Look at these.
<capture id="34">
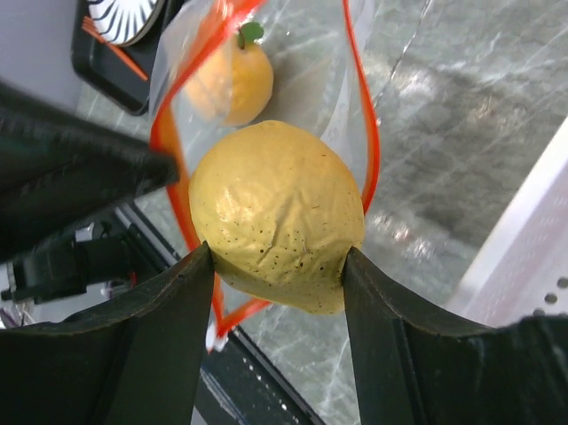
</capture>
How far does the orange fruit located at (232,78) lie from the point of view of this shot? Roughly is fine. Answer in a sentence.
I'd say 286 mm.

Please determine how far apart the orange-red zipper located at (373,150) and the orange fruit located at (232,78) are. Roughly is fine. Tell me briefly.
Best guess: 129 mm.

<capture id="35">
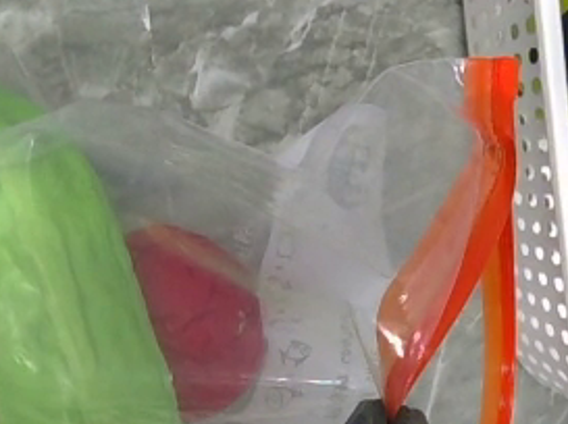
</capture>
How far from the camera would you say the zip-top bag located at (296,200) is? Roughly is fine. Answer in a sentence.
The camera is 345 mm from the zip-top bag located at (296,200).

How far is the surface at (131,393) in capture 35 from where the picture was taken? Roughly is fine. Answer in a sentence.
I'd estimate 219 mm.

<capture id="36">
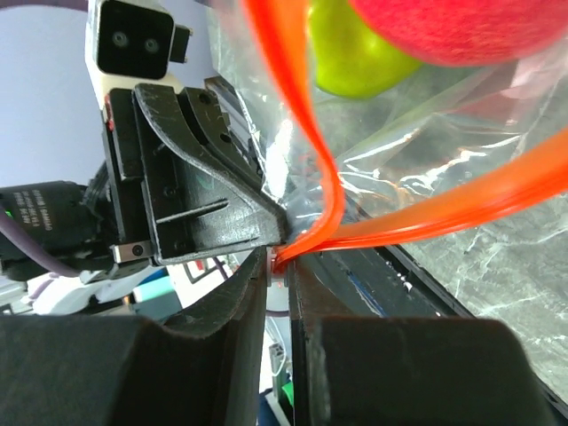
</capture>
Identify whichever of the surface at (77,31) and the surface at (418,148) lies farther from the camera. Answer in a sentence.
I think the surface at (77,31).

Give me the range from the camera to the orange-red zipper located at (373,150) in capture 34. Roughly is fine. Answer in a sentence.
The depth is 275 mm.

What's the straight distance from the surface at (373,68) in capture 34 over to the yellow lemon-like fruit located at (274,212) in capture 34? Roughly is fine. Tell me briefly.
Approximately 198 mm.

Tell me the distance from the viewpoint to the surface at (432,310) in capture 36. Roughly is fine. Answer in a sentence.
I'd say 285 mm.

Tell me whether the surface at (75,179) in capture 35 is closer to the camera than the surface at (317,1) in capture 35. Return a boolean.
True

